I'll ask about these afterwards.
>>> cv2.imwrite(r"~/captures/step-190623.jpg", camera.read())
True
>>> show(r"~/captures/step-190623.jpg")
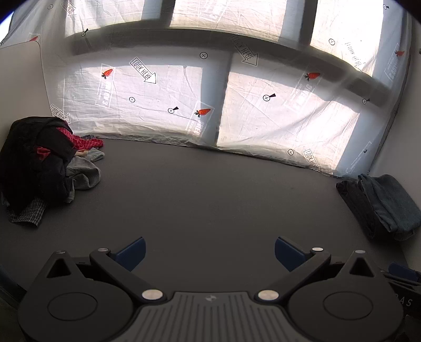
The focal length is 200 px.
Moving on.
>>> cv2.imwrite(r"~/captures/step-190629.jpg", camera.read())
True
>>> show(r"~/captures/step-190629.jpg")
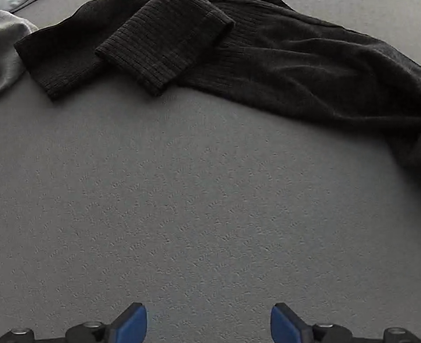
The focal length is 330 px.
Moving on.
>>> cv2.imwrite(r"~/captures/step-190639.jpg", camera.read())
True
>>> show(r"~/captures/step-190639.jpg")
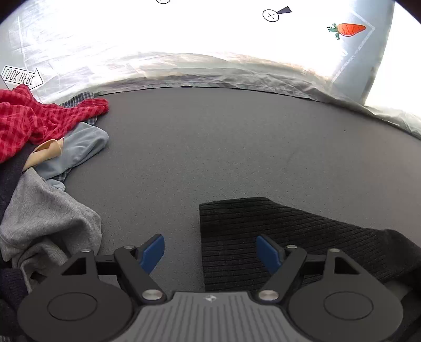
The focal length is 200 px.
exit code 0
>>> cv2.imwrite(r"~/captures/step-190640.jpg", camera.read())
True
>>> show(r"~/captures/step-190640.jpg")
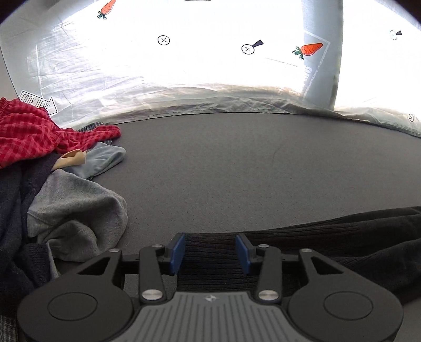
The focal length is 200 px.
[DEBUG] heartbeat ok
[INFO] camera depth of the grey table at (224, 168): 29 centimetres
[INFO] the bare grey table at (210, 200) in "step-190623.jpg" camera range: 62 centimetres
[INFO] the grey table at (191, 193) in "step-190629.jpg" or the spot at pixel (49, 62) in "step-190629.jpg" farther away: the spot at pixel (49, 62) in "step-190629.jpg"
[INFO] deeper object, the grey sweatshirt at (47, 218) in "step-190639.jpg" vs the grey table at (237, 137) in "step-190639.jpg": the grey table
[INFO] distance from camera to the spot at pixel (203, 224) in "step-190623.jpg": 54 centimetres
